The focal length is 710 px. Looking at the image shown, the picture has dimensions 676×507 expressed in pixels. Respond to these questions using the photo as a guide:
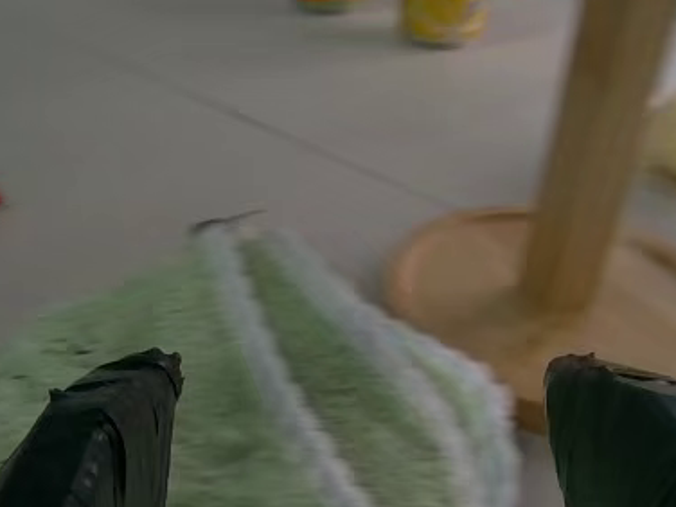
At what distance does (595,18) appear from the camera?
19.2 cm

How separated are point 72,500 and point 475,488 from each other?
101 mm

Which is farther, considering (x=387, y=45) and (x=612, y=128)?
(x=387, y=45)

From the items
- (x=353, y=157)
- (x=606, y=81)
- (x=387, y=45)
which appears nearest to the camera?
(x=606, y=81)

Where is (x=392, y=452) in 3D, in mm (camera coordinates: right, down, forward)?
(11, 41, 144)

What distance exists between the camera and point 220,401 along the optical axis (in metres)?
0.155

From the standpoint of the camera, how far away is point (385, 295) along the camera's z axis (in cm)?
26.7

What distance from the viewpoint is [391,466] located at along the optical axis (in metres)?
0.141

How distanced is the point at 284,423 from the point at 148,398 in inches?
2.59

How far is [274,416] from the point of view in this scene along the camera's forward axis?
0.149 metres

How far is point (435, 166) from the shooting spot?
355mm

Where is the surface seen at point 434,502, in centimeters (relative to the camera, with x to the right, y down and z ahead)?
(1.9, 4.9, 13.5)

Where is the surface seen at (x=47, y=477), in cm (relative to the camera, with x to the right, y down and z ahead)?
(-2.7, 2.1, 6.2)

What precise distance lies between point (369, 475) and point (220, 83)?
1.154 ft

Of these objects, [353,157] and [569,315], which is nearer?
[569,315]

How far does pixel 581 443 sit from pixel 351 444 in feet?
0.210

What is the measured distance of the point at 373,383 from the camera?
0.157m

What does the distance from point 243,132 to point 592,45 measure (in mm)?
224

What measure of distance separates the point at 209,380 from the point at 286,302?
2.9cm

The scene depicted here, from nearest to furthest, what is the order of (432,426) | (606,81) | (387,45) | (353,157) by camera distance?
(432,426) → (606,81) → (353,157) → (387,45)

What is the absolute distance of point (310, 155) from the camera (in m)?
0.362

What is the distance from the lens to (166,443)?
94 millimetres
